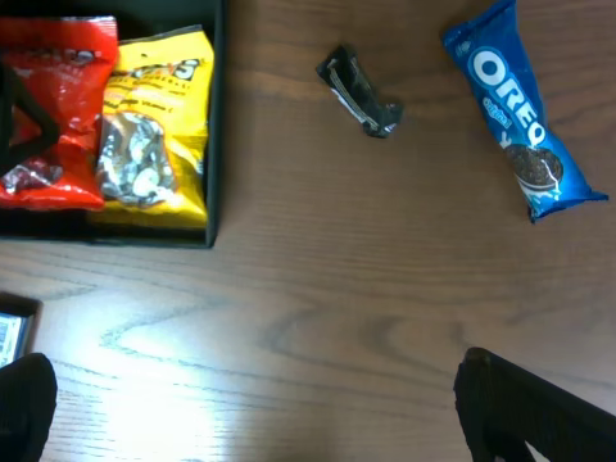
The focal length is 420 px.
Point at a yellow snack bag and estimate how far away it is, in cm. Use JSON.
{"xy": [157, 94], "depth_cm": 29.8}
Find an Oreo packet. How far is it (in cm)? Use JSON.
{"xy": [481, 42], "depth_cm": 33.2}
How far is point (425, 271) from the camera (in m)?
0.376
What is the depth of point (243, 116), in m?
0.360
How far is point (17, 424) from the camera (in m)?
0.083
